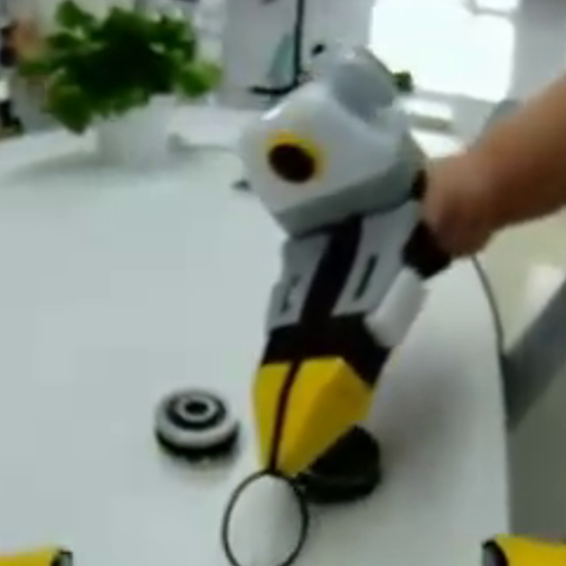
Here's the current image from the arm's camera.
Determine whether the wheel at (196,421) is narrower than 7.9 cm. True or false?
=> true
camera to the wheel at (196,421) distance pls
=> 23.7 cm
